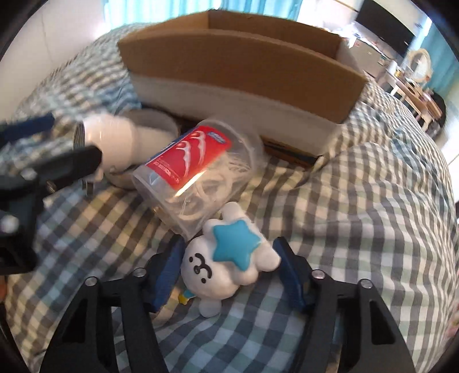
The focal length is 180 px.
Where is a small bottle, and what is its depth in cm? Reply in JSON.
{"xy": [192, 178], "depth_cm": 9.6}
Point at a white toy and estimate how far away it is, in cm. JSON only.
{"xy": [227, 258], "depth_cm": 9.1}
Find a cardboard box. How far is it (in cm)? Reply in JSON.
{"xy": [289, 79], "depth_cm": 9.1}
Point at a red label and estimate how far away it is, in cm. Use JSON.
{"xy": [190, 154], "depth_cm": 10.0}
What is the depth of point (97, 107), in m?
0.157
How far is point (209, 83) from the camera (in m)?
0.117
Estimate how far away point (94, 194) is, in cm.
11.8
